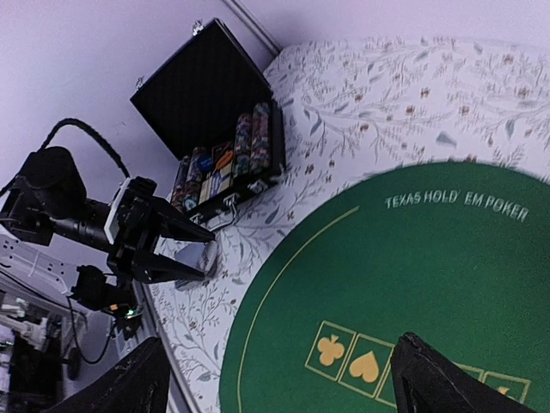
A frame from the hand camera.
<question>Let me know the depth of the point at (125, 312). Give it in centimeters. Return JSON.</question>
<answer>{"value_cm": 55.5}</answer>
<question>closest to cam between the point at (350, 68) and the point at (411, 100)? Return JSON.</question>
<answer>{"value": "point at (411, 100)"}</answer>
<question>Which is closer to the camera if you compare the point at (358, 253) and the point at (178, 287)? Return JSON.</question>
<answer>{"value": "point at (358, 253)"}</answer>
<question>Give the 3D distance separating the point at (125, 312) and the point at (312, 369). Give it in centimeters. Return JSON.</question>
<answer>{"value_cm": 46.5}</answer>
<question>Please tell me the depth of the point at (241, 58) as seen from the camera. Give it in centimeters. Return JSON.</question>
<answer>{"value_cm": 53.2}</answer>
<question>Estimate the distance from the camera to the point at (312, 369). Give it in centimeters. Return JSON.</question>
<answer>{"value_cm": 28.1}</answer>
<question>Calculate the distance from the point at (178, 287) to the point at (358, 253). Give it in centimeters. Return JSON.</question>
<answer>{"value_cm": 31.6}</answer>
